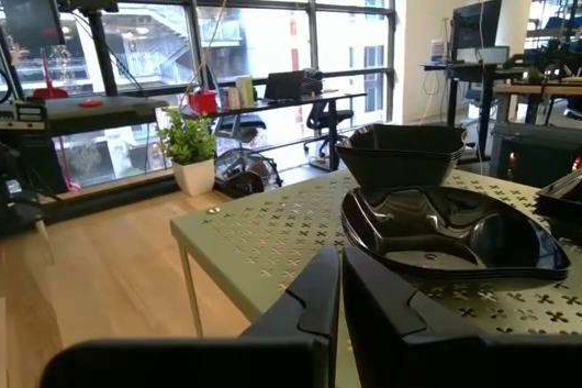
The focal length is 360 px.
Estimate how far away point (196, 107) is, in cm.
243.7
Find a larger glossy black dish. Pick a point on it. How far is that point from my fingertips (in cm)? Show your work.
Where the fingertips would meet: pixel (344, 259), depth ≈ 10.9 cm
Larger glossy black dish: pixel (446, 234), depth ≈ 18.3 cm
Ahead = object depth - fingertip depth = 18.3 - 10.9 = 7.4 cm
Right of the fingertips ≈ 6.0 cm
Down from the fingertips ≈ 0.0 cm
Distance = √(ahead² + right² + down²) = √(7.4² + 6.0² + 0.0²) = 9.5 cm
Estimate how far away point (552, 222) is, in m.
0.202
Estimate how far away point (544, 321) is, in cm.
13.8
